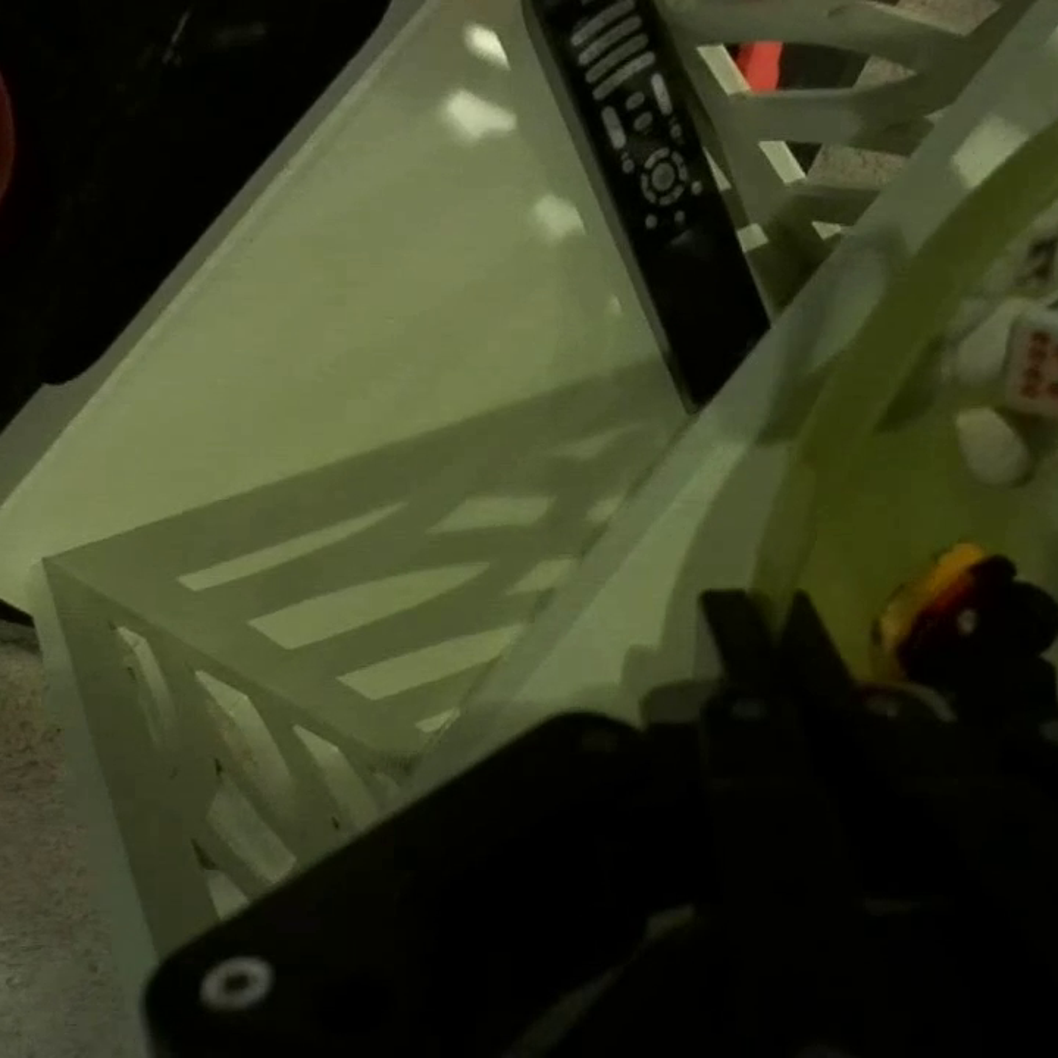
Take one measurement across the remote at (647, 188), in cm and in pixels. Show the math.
Real span ~ 5.2 cm
Opposite edges: (608, 205), (708, 164)
Apparent span = sqrt((708 - 608)**2 + (205 - 164)**2) = 108 px
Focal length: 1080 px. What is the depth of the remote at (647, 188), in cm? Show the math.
Distance = focal length * real span / apparent span = 1080 * 5.2 / 108 = 52.0 cm
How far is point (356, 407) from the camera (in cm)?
52.3
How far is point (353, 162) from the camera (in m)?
0.481
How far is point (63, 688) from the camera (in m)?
0.390
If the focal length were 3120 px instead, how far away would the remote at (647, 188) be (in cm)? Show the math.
Distance = focal length * real span / apparent span = 3120 * 5.2 / 108 = 150.2 cm
